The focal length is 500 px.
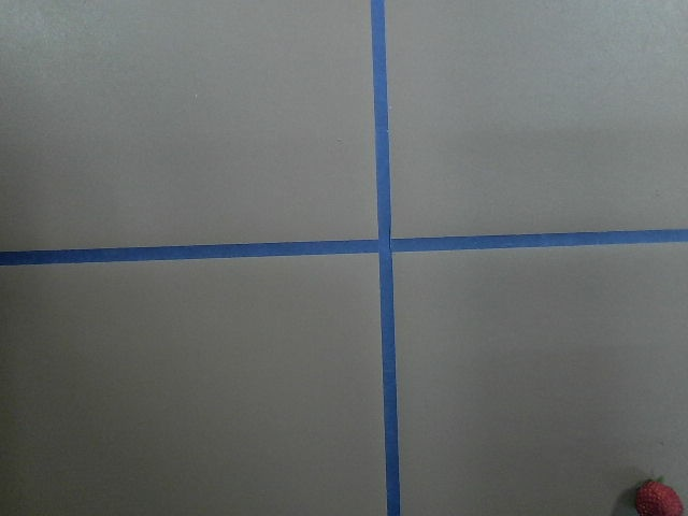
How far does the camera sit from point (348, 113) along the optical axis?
37.0 cm

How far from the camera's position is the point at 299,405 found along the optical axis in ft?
1.235

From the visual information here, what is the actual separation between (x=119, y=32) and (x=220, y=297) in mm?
208

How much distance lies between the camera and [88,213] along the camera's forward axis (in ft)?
1.212

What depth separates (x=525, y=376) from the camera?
0.378 meters

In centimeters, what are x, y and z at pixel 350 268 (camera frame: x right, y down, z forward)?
(0.5, 0.5, 37.4)

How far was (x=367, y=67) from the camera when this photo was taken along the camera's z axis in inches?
14.53

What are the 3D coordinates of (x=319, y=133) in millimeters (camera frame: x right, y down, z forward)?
(-18, -94, 370)

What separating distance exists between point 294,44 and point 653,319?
1.114ft

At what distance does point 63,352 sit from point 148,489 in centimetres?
12.2

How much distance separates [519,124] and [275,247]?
0.668 ft

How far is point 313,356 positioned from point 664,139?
0.310 m

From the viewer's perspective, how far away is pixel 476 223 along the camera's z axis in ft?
1.227

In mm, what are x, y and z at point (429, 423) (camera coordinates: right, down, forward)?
(64, 123, 378)

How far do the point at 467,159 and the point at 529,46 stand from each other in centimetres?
9.5

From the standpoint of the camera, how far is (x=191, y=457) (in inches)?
14.84

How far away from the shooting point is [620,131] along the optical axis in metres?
0.374

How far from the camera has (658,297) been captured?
37.8 cm
